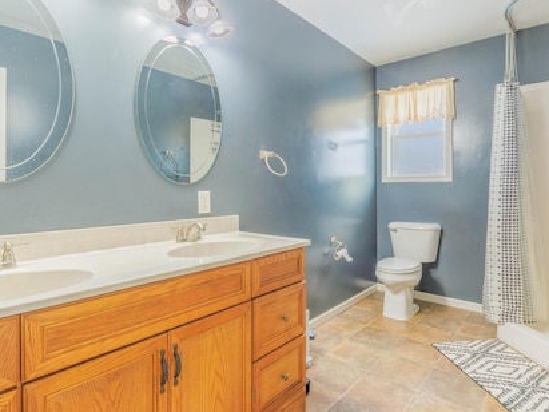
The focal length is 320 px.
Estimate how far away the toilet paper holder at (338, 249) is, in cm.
275.6
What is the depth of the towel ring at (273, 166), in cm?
214.6
